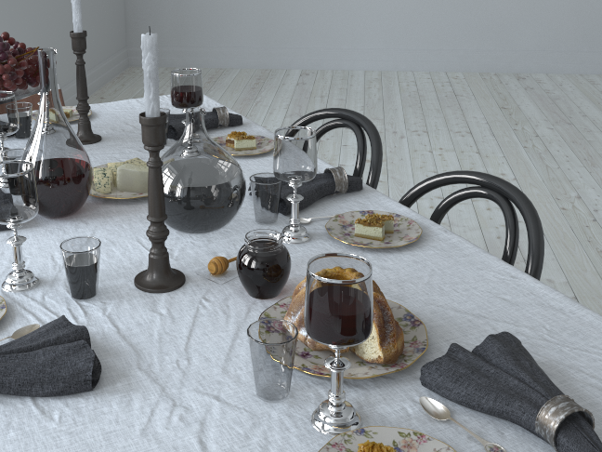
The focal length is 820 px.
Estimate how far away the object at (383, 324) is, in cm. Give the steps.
Opposite edges: (283, 319), (403, 346)
True span ≈ 18.3 cm
Span in the image = √((403 − 283)² + (346 − 319)²) = 123 px
Depth = focal length × true span ÷ span in the image = 820 × 18.3 ÷ 123 = 122.0 cm
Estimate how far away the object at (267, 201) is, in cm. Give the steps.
Opposite edges: (265, 172), (265, 224)
True span ≈ 10.3 cm
Span in the image = 224 − 172 = 52 px
Depth = focal length × true span ÷ span in the image = 820 × 10.3 ÷ 52 = 162.4 cm
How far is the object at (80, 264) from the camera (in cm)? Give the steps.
Opposite edges: (79, 236), (79, 299)
True span ≈ 10.4 cm
Span in the image = 299 − 236 = 63 px
Depth = focal length × true span ÷ span in the image = 820 × 10.4 ÷ 63 = 135.4 cm
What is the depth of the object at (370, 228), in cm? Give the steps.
Opposite edges: (354, 227), (385, 227)
True span ≈ 5.8 cm
Span in the image = 385 − 354 = 31 px
Depth = focal length × true span ÷ span in the image = 820 × 5.8 ÷ 31 = 153.4 cm
